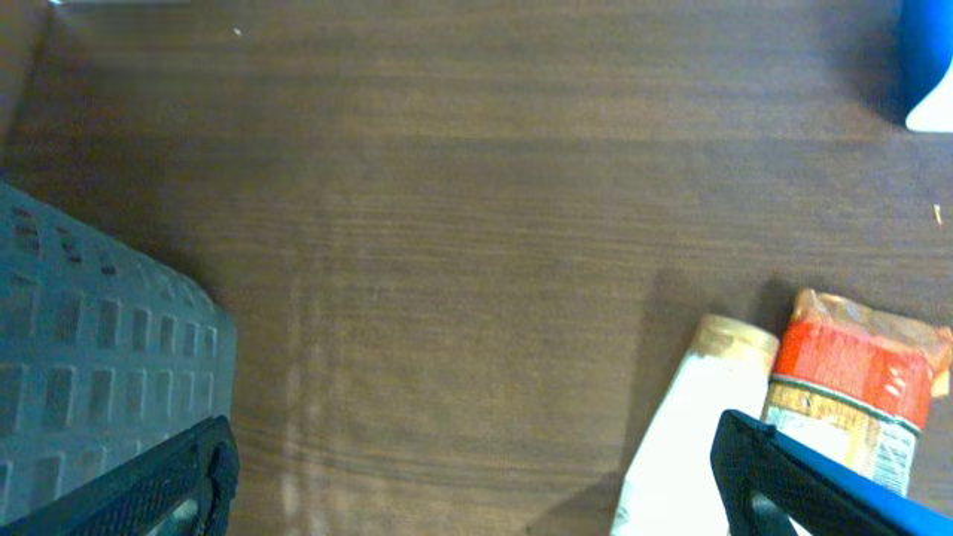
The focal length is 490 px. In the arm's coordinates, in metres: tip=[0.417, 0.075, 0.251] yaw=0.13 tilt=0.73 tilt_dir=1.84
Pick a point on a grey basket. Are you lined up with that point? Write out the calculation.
Grey basket: pixel (116, 335)
Going straight down, the gripper lands at: (521, 411)
Gap right in the image ~ -0.200 m
Gap up in the image ~ 0.037 m
Image right, in the arm's axes = (cos(yaw), sin(yaw)) = (cos(0.13), sin(0.13)) = (0.992, 0.130)
Image up, in the arm's axes = (-sin(yaw), cos(yaw)) = (-0.130, 0.992)
Move = gap right * image right + gap up * image up = -0.200 * (0.992, 0.130) + 0.037 * (-0.130, 0.992) = (-0.203, 0.011) m
Goal = tip + move = (0.417, 0.075) + (-0.203, 0.011) = (0.214, 0.086) m
Distance to move = sqrt((-0.203)**2 + 0.011**2) = 0.203 m
Lined up (within 0.02 m)? 0.203 >= 0.02, so no
